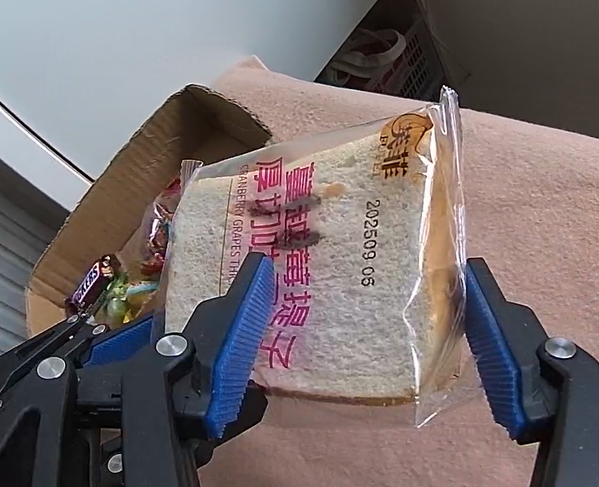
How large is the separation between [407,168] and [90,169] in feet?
1.330

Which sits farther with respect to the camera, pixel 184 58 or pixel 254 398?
pixel 184 58

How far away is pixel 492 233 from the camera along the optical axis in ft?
0.710

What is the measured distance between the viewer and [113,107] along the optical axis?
40.7 centimetres

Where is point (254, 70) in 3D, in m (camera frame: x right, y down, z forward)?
(-0.054, -0.189, 0.441)

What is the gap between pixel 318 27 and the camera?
54.7 cm

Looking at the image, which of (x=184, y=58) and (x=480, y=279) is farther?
(x=184, y=58)

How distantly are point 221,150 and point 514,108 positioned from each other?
715mm

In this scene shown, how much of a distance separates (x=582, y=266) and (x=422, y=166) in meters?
0.141

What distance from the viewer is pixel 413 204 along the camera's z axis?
0.335 ft

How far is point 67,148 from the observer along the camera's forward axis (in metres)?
0.388

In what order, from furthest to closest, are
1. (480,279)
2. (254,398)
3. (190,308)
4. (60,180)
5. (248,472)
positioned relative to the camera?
(60,180) > (248,472) > (190,308) > (254,398) > (480,279)

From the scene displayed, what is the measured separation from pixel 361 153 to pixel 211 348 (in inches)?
2.71

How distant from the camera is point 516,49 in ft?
2.130

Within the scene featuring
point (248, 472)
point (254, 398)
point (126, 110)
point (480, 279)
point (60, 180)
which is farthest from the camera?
point (126, 110)

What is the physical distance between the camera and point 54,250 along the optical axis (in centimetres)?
35.9

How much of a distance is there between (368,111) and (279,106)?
9.6 centimetres

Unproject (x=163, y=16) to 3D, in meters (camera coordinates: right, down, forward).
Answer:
(-0.158, -0.239, 0.398)

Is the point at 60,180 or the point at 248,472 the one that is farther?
the point at 60,180

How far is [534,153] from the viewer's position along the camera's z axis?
220mm

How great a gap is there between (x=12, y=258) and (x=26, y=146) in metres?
0.233

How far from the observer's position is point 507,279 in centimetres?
20.3

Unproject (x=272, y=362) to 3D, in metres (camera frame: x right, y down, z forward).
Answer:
(-0.008, 0.034, 0.116)
